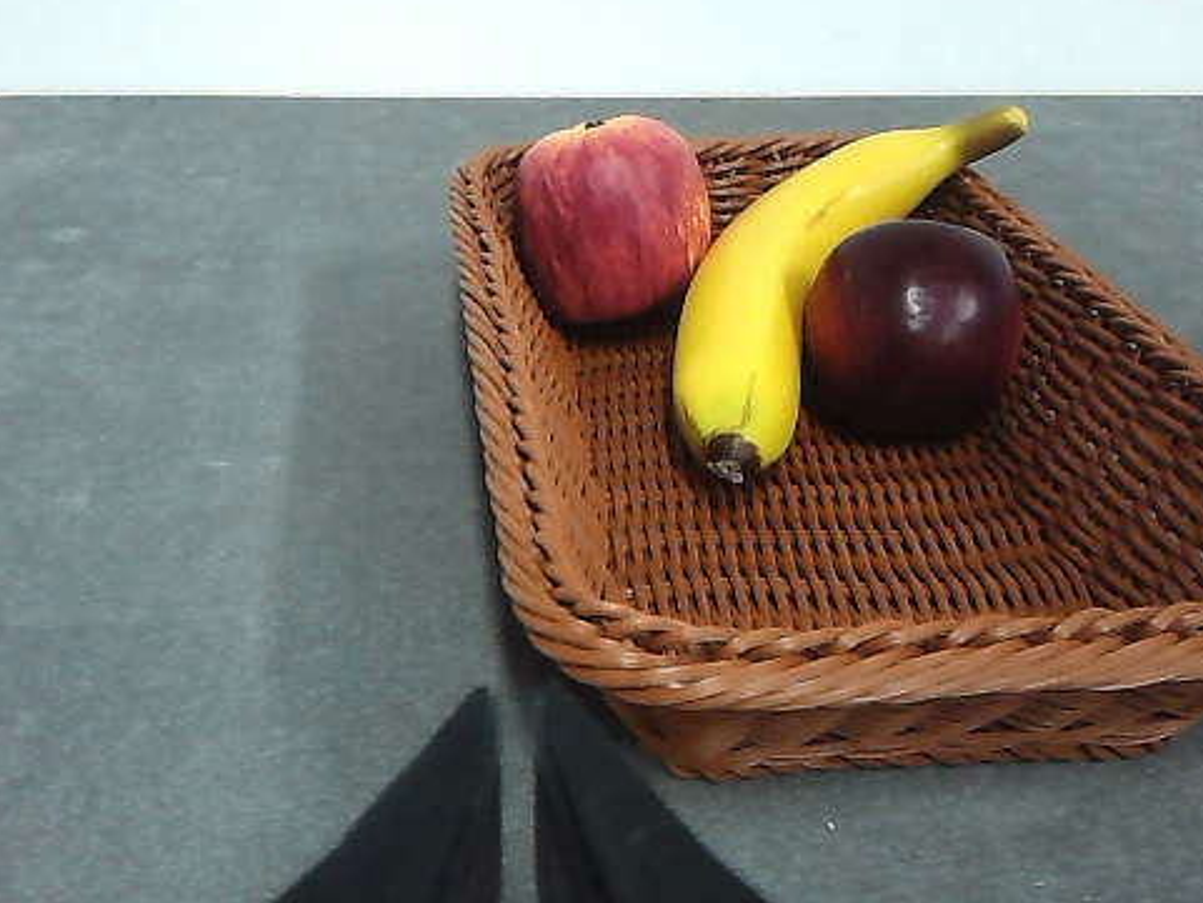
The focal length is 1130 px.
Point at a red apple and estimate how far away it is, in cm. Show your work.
Pixel: (616, 216)
Opposite edges: (591, 122), (633, 315)
Size in pixels = sqrt((633 - 591)^2 + (315 - 122)^2) = 198 px
True size ≈ 6.8 cm
Distance = focal length * true size / size in pixels = 1130 * 6.8 / 198 = 38.8 cm
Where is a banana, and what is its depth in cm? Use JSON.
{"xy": [774, 283], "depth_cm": 36.9}
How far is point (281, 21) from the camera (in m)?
0.679
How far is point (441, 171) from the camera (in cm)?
59.9
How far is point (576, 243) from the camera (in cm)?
38.7
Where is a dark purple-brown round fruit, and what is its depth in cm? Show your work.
Pixel: (916, 326)
Opposite edges: (914, 218), (914, 438)
Size in pixels = 438 - 218 = 220 px
True size ≈ 6.8 cm
Distance = focal length * true size / size in pixels = 1130 * 6.8 / 220 = 34.9 cm
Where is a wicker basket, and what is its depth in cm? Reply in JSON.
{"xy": [874, 596], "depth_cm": 30.4}
